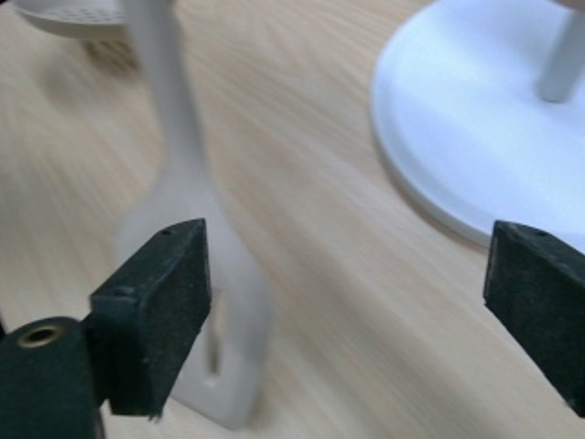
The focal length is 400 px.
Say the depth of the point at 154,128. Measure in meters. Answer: 0.279 meters
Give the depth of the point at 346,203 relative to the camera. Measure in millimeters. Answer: 224 millimeters
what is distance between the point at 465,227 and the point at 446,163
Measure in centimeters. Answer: 3.8 centimeters
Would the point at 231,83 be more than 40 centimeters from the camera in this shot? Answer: no
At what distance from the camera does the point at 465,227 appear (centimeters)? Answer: 19.7 centimeters
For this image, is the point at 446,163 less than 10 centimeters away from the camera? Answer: no
